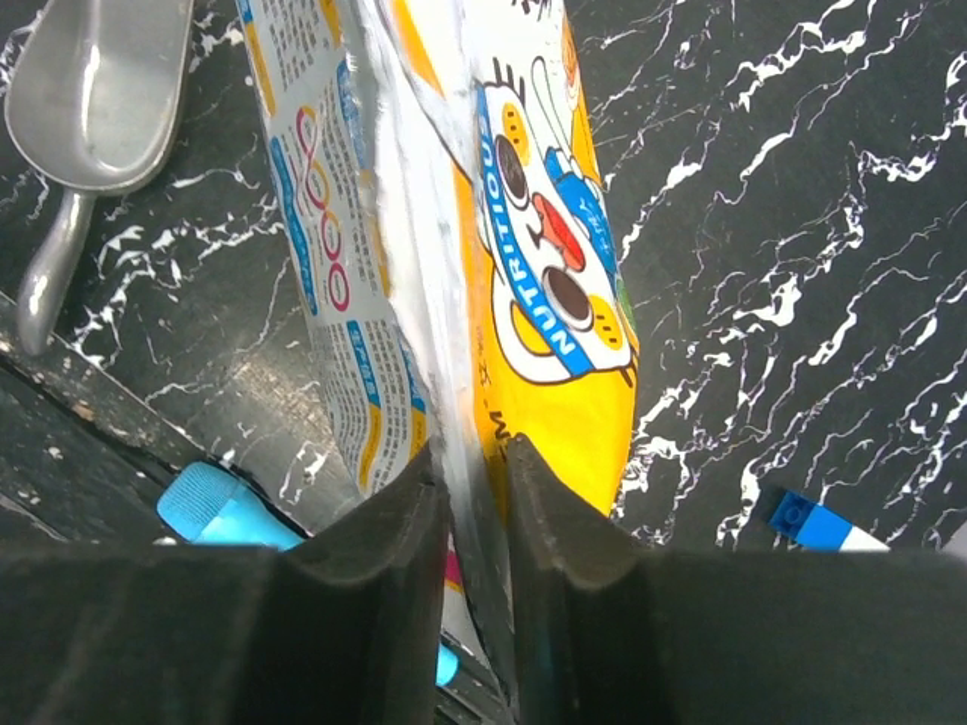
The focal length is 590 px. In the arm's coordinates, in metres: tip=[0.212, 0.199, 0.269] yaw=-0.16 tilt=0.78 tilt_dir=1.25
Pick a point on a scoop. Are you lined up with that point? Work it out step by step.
Scoop: at (98, 76)
Spot straight below the gripper: (478, 447)
Gap right in the picture: about -0.186 m
Gap up in the picture: about 0.169 m
Picture right, in the arm's axes = (cos(yaw), sin(yaw)) = (cos(-0.16), sin(-0.16)) = (0.987, -0.159)
Picture up, in the arm's axes = (-sin(yaw), cos(yaw)) = (0.159, 0.987)
Move = gap right * picture right + gap up * picture up = -0.186 * (0.987, -0.159) + 0.169 * (0.159, 0.987) = (-0.157, 0.196) m
Target = tip + move = (0.212, 0.199) + (-0.157, 0.196) = (0.055, 0.395) m
Length of the move = sqrt((-0.157)^2 + 0.196^2) = 0.251 m
Lined up (within 0.02 m)? 0.251 >= 0.02, so no
